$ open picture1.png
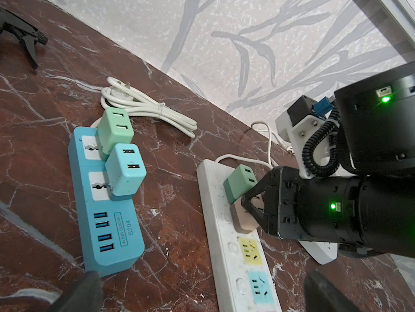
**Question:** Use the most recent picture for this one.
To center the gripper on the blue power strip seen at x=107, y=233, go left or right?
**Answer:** left

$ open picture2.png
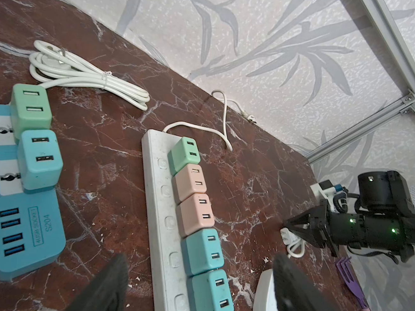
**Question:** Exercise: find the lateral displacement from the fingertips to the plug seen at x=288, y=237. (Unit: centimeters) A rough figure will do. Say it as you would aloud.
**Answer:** right by twenty centimetres

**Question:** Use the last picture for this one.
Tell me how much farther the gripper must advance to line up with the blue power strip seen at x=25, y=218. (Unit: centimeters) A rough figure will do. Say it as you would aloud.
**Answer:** eight centimetres

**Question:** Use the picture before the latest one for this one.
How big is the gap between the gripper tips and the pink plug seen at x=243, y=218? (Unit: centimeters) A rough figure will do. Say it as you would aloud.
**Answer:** twenty-three centimetres

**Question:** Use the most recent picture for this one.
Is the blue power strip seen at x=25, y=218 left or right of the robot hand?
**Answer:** left

